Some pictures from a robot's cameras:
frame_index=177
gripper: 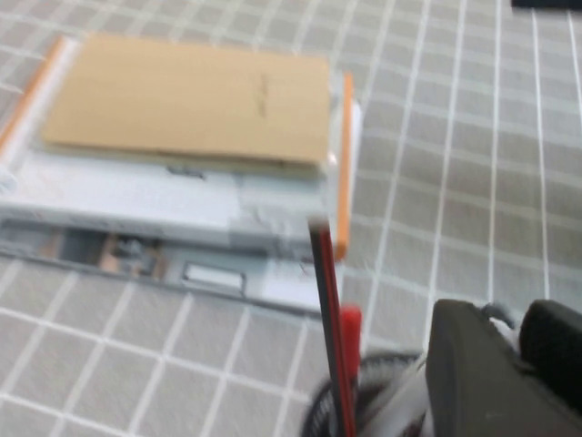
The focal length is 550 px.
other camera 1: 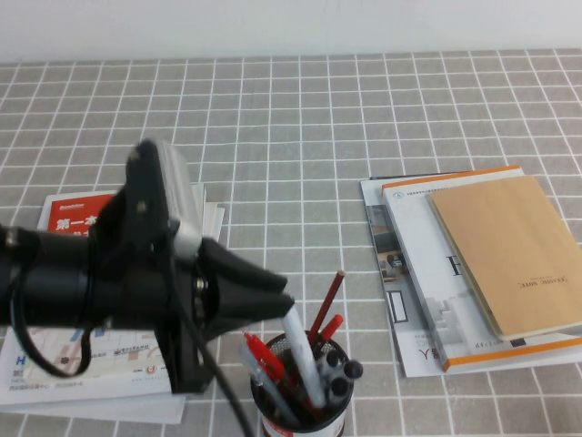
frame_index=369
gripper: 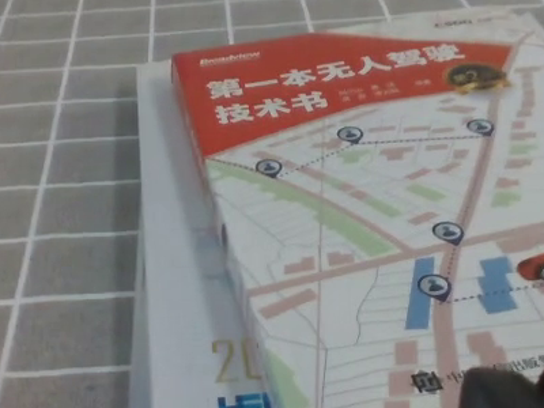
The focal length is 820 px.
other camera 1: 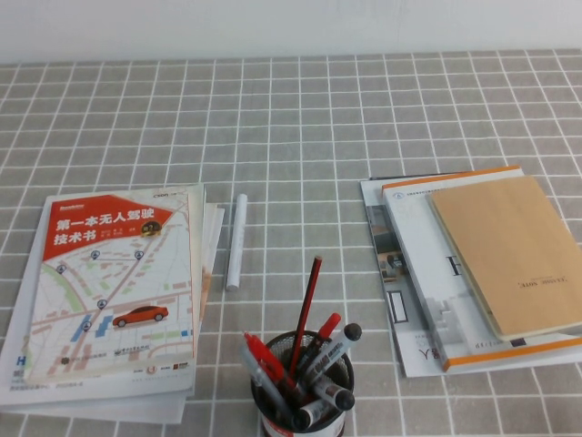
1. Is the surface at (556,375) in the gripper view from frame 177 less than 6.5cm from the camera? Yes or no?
no
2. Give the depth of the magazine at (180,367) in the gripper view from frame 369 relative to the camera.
26.7cm
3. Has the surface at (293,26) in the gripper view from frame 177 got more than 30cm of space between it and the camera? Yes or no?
yes
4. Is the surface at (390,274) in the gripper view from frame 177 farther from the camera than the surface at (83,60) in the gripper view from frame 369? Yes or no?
no
